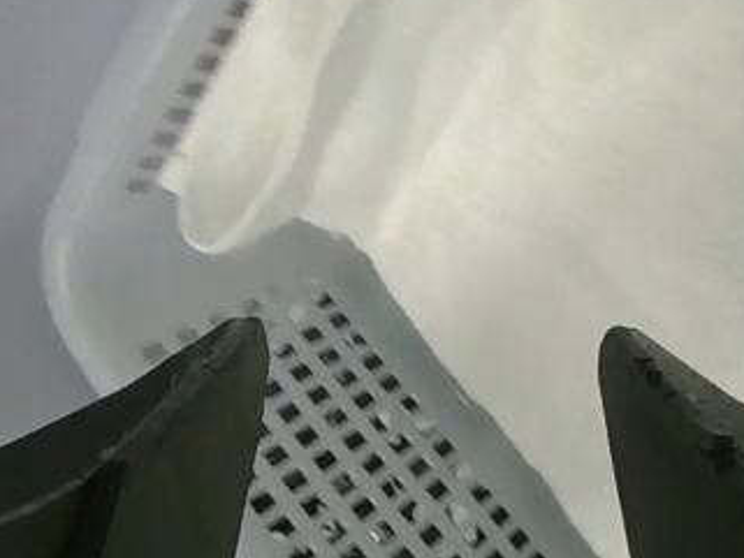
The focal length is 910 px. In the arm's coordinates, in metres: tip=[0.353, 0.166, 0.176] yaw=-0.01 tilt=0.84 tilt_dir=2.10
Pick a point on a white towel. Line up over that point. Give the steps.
White towel: at (626, 114)
Spot straight below the gripper: (664, 236)
Gap right in the picture ≈ -0.012 m
Gap up in the picture ≈ 0.035 m
Picture right, in the arm's axes = (cos(yaw), sin(yaw)) = (cos(-0.01), sin(-0.01)) = (1.000, -0.010)
Picture up, in the arm's axes = (-sin(yaw), cos(yaw)) = (0.010, 1.000)
Move = gap right * picture right + gap up * picture up = -0.012 * (1.000, -0.010) + 0.035 * (0.010, 1.000) = (-0.012, 0.035) m
Goal = tip + move = (0.353, 0.166) + (-0.012, 0.035) = (0.341, 0.201) m
Length of the move = sqrt((-0.012)^2 + 0.035^2) = 0.037 m
Lined up already (within 0.02 m)? 0.037 >= 0.02, so no
